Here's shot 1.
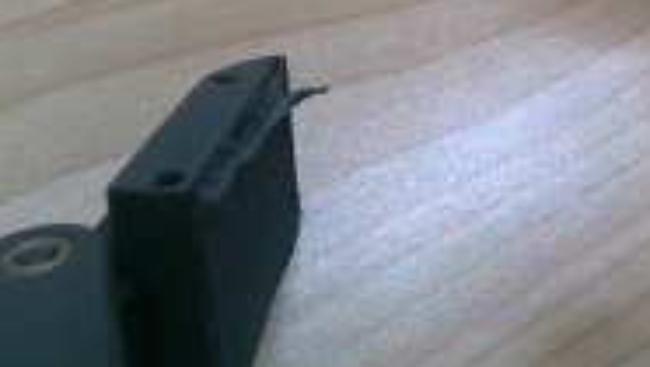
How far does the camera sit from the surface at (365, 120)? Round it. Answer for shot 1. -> ~12 cm
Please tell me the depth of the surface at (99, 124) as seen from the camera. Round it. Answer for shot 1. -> ~12 cm
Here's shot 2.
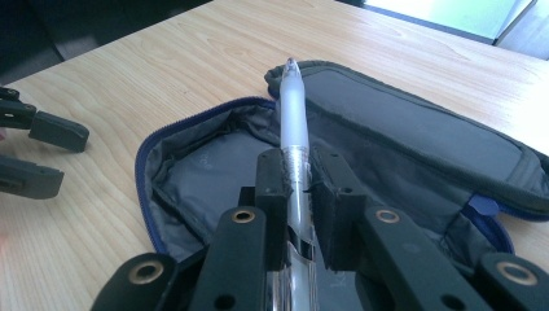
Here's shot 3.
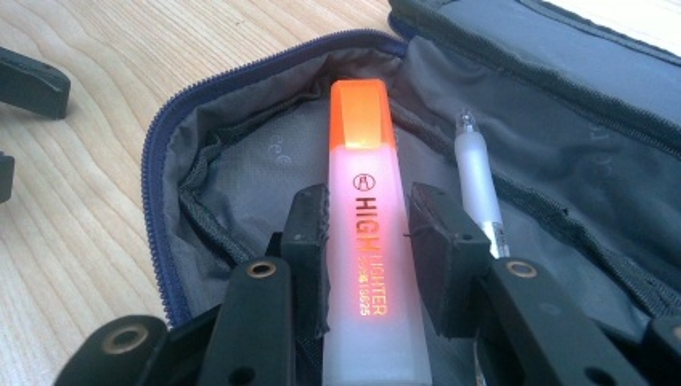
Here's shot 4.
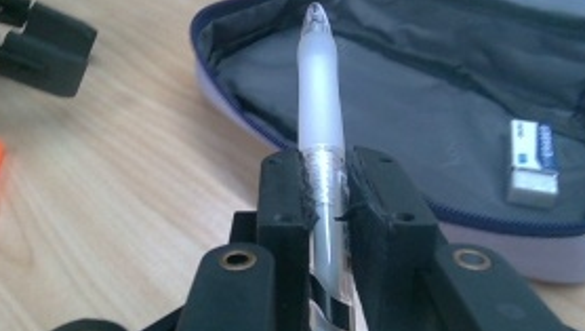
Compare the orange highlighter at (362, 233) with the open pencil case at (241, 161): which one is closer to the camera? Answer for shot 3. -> the orange highlighter
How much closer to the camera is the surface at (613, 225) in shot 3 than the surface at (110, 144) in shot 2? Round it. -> 13 cm
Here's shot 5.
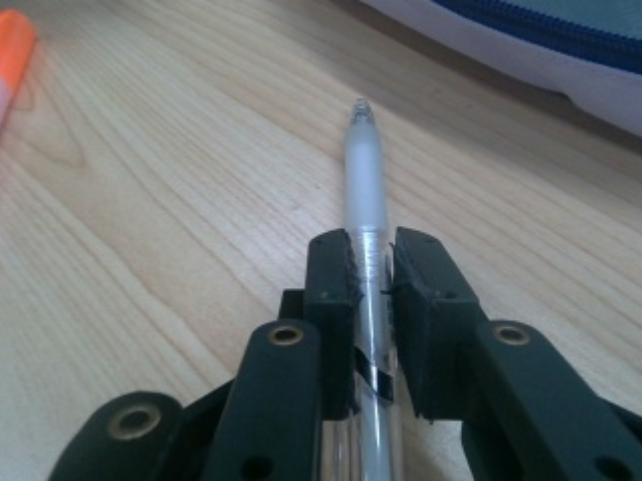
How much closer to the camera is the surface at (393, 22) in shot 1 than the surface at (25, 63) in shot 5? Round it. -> 4 cm
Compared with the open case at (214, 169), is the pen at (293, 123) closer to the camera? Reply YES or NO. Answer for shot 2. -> YES
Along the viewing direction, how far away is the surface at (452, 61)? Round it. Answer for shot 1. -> ~13 cm
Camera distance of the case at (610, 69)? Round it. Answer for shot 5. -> ~11 cm
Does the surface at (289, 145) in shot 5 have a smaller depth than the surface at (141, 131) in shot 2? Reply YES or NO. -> YES
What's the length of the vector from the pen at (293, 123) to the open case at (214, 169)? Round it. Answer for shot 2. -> ~12 cm
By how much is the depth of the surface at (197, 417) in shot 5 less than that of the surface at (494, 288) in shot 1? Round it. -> 5 cm
